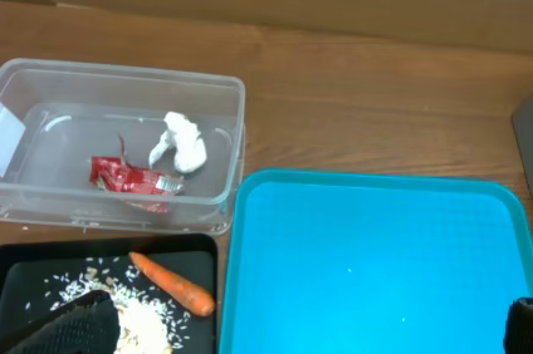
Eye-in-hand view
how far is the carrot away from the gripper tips Approx. 42.6 centimetres
